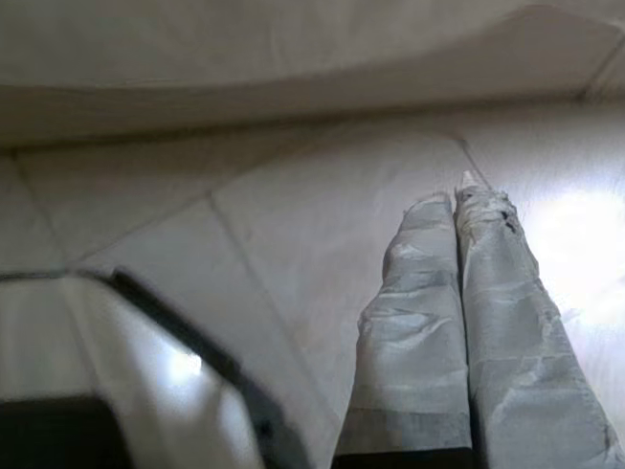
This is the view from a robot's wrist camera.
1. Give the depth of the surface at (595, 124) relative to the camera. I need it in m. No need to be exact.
0.67
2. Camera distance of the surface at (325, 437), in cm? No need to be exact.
69
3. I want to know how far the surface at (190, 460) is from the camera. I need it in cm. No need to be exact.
47
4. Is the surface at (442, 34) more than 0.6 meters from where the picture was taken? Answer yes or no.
No.
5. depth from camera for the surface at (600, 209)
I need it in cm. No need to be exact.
66
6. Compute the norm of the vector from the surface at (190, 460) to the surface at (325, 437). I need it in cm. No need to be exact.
26
